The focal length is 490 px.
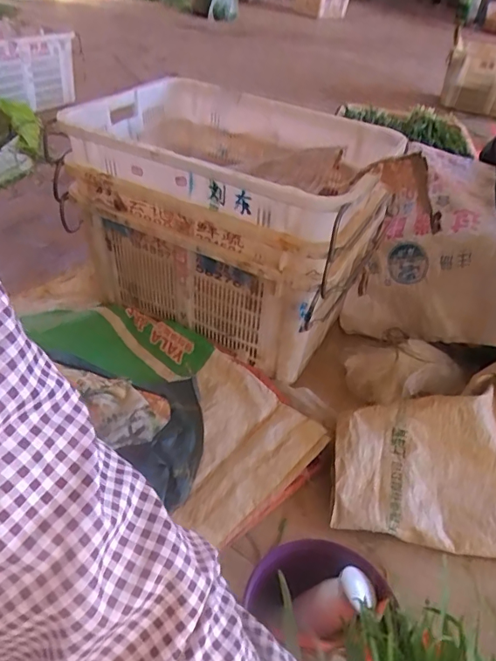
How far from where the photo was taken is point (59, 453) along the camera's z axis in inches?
9.79

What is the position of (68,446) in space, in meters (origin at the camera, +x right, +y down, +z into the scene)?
(-0.092, 0.060, 0.253)

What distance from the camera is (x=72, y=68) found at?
7.303 ft

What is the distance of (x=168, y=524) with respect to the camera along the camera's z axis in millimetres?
277

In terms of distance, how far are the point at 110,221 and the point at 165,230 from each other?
148 millimetres

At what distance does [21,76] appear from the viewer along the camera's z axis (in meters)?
2.10

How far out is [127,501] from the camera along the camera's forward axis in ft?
0.90

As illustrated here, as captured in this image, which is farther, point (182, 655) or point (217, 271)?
point (217, 271)

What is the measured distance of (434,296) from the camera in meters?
1.33

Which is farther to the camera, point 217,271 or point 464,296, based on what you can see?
point 464,296

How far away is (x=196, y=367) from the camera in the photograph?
1.18 meters

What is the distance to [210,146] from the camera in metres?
1.30

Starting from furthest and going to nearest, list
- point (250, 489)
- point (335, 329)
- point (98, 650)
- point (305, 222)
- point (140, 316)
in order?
point (335, 329) → point (140, 316) → point (250, 489) → point (305, 222) → point (98, 650)

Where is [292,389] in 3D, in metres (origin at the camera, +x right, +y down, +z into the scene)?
(0.105, 0.141, 1.176)

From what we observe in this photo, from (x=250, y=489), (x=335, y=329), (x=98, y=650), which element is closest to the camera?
(x=98, y=650)

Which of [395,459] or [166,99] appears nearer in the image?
[395,459]

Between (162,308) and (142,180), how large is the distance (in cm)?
33.4

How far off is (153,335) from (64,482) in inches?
39.49

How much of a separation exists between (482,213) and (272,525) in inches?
37.45

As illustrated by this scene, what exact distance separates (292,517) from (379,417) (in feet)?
0.91

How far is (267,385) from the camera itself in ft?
3.86

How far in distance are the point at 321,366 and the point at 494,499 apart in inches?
19.47

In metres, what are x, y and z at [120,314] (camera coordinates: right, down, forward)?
(-0.332, -0.042, 1.284)
